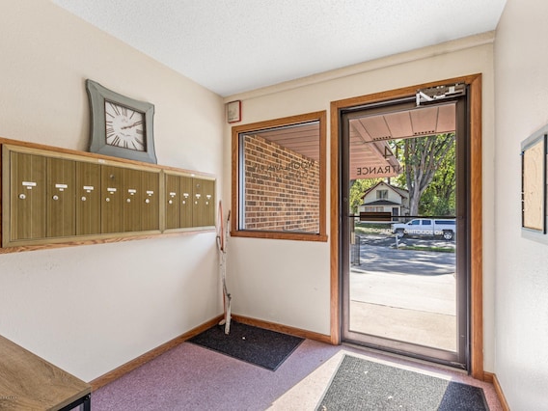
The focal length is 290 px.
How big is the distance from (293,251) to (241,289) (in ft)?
2.54

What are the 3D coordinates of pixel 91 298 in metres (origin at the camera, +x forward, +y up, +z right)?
(1.99, -0.64, -1.26)

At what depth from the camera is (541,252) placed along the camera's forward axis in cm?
133

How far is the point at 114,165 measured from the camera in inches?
76.6

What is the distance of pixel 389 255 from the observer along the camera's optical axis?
265 cm

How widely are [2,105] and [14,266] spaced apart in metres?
0.90

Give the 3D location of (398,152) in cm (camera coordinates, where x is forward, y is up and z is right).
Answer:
(257, 46, 109)

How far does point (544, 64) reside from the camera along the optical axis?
1287 millimetres

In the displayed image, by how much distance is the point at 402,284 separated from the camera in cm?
265

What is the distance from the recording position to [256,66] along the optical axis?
260cm

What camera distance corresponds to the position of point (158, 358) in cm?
243

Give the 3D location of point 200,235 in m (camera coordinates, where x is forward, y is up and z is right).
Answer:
(2.95, -0.31, -0.75)

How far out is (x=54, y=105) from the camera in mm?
1817

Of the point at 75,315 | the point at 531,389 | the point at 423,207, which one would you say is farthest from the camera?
the point at 423,207

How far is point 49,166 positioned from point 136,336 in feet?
4.76

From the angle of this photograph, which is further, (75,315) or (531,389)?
(75,315)

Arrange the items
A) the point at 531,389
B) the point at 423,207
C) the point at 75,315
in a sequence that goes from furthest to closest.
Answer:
the point at 423,207
the point at 75,315
the point at 531,389

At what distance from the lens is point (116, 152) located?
2.09m

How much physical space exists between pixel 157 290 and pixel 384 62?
2.73 metres

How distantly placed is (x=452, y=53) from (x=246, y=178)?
2163 mm

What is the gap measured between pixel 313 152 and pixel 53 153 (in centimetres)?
215

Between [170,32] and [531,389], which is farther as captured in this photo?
[170,32]
